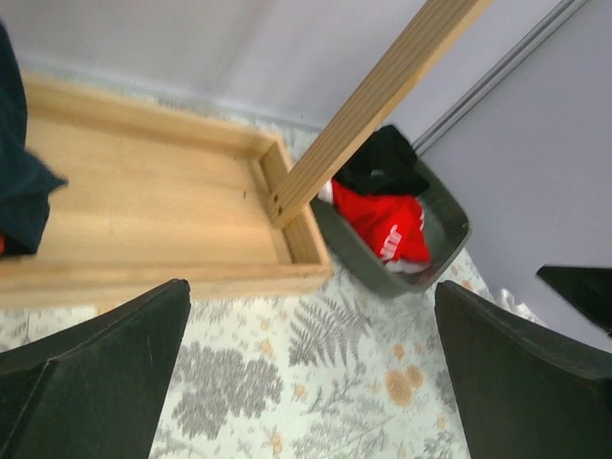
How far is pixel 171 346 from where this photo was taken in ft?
0.429

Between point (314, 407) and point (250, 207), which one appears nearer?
point (314, 407)

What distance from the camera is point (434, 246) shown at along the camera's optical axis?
0.780m

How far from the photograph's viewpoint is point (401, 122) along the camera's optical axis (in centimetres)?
93.6

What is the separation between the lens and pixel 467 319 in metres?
0.113

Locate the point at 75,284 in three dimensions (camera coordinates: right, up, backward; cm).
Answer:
(-18.9, -4.5, -33.9)

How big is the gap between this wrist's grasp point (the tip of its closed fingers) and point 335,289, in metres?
0.425

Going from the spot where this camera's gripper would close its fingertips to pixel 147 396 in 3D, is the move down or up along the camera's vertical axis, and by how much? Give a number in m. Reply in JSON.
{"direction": "down", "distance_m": 0.025}

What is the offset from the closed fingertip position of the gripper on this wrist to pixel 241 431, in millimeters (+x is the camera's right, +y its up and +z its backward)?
(-63, -170, -238)

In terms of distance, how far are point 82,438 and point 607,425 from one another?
0.093 m

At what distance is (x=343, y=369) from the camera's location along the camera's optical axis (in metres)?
0.497

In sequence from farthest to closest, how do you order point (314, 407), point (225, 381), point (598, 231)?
point (598, 231) → point (314, 407) → point (225, 381)

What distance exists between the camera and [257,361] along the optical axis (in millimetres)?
438

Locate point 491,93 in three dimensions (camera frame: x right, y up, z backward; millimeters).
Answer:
(413, 304, -903)

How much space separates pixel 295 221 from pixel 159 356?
43.3cm

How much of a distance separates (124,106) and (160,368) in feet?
1.414

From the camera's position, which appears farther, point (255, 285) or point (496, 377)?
point (255, 285)

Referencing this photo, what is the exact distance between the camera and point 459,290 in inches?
4.91

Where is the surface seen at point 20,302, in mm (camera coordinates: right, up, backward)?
(-230, -59, -334)

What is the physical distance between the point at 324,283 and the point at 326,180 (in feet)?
0.484

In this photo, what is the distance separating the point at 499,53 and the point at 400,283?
0.610m

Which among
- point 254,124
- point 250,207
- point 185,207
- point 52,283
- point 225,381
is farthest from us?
point 254,124

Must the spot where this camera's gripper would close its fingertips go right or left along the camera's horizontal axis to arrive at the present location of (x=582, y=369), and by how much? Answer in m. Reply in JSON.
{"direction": "right", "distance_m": 0.046}

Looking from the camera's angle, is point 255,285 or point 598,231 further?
point 598,231

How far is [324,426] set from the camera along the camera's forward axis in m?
0.439

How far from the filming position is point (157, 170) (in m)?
0.507

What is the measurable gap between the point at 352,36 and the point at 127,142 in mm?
400
